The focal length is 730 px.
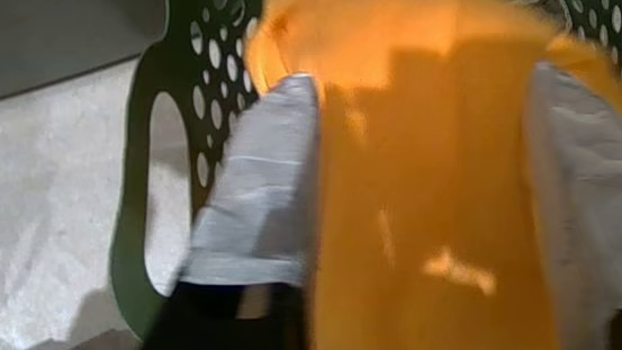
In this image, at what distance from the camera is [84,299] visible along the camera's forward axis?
2.563ft

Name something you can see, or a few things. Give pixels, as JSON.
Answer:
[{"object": "orange garment", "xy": [429, 180]}]

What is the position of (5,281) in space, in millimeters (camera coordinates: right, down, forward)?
(-322, 111, 799)

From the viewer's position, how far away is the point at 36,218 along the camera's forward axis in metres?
0.797

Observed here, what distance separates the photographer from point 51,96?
807 millimetres

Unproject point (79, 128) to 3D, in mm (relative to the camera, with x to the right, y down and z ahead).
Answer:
(-245, -50, 787)

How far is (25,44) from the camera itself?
709 mm

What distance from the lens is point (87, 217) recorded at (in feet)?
2.560

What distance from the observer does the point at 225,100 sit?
0.489 m

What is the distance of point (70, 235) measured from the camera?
789 millimetres

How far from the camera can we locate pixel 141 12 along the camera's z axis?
0.692 metres
